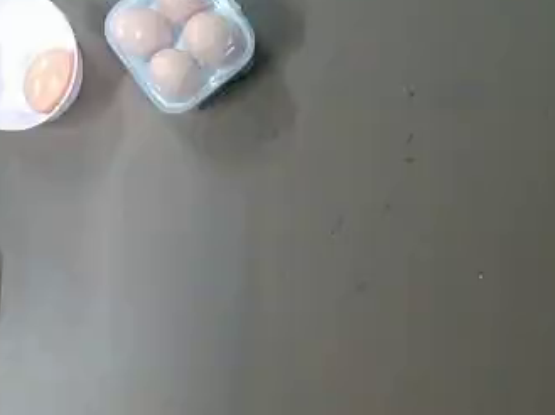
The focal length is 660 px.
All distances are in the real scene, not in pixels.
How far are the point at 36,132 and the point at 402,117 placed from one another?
0.330 meters

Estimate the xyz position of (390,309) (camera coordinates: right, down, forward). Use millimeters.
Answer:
(100, 92, 581)

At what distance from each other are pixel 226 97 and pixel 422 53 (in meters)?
0.172

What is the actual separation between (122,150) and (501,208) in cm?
33.9

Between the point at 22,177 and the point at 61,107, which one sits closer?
the point at 61,107

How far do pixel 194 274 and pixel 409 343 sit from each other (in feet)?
0.665

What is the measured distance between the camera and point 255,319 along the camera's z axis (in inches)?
23.18

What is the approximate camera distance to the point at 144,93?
0.598 m

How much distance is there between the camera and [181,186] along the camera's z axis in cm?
59.4

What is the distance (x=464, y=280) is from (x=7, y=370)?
0.435m

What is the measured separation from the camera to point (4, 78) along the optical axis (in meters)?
0.593

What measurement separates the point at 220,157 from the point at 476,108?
224mm

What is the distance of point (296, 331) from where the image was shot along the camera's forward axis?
58.6cm

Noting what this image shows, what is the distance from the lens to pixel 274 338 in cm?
58.7

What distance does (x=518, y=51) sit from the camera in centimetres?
57.7

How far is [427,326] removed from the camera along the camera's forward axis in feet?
1.899

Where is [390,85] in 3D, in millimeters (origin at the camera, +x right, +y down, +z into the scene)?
(96, -103, 583)

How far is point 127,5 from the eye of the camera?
1.786ft

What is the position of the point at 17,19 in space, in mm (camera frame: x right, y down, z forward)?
(-229, -164, 584)
